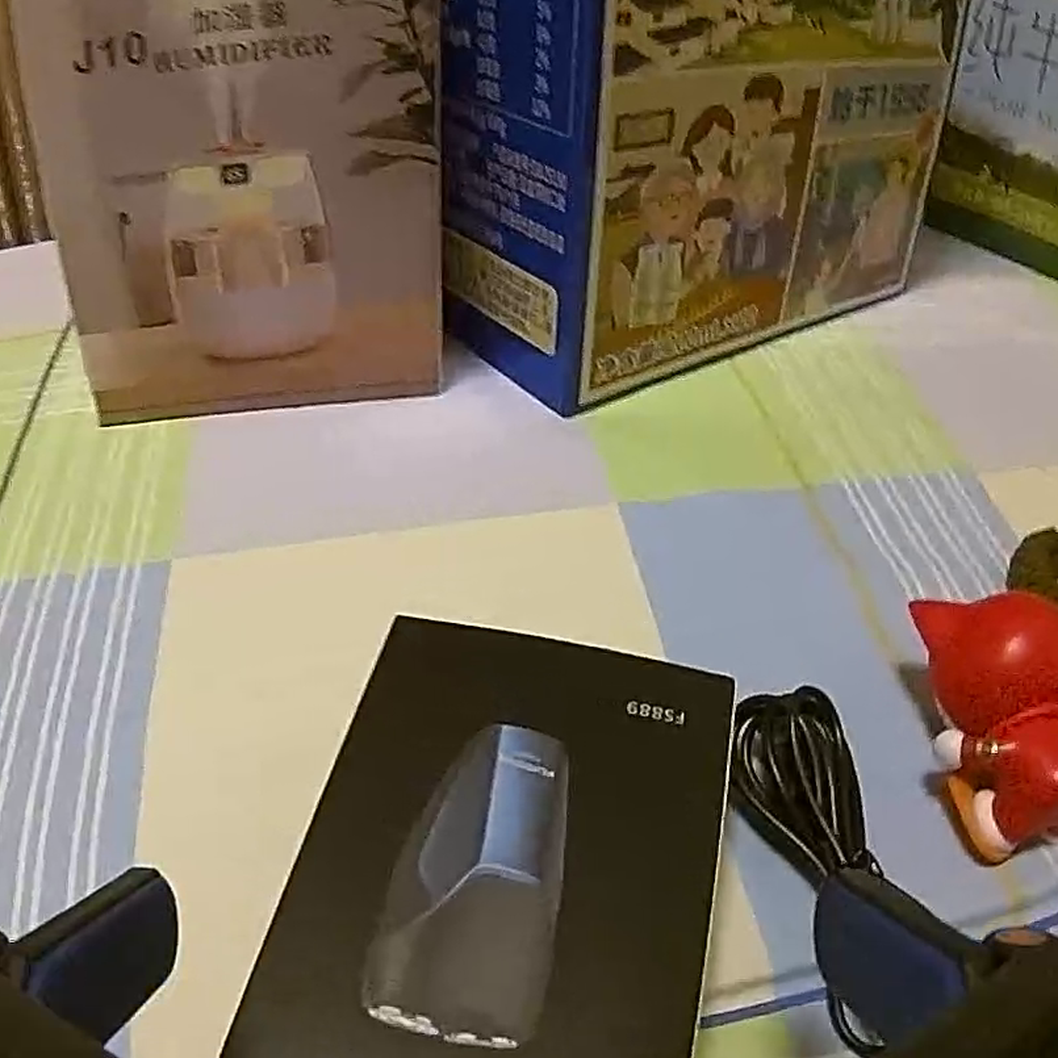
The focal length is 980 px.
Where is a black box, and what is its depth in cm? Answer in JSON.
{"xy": [484, 956], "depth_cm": 16.5}
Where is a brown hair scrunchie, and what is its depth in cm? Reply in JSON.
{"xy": [1053, 564], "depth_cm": 28.3}
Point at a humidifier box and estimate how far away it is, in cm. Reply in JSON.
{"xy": [229, 66], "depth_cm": 25.3}
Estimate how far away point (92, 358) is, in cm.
32.1
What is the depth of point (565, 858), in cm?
17.9
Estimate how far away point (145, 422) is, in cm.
34.4
